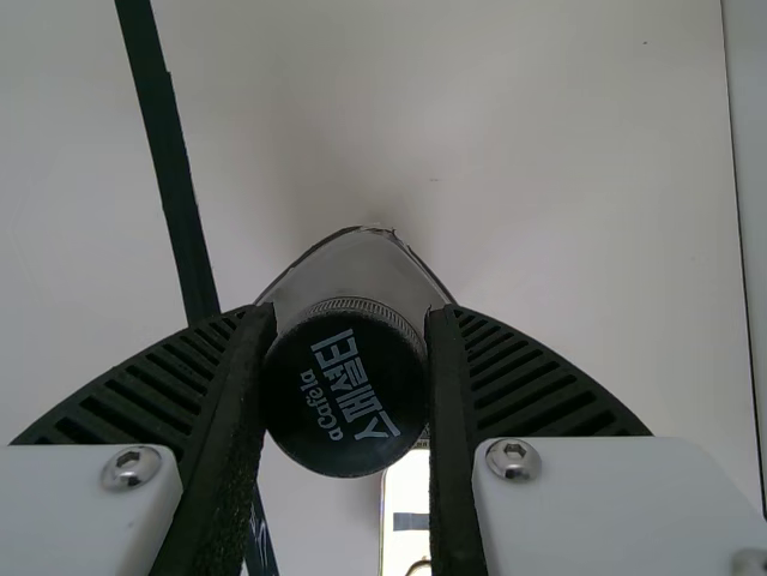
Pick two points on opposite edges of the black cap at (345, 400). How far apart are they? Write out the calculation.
Actual span ≈ 4.0 cm
Opposite edges: (345, 298), (345, 477)
Span in pixels = 477 − 298 = 179 px
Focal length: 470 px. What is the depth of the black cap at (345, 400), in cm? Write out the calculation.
Depth = focal length × actual span ÷ span in pixels = 470 × 4.0 ÷ 179 = 10.5 cm
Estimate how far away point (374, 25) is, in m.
0.251
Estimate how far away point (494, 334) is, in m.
0.102
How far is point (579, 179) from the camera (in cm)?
26.2
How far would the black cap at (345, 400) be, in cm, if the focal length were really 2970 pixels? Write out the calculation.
Depth = focal length × actual span ÷ span in pixels = 2970 × 4.0 ÷ 179 = 66.4 cm
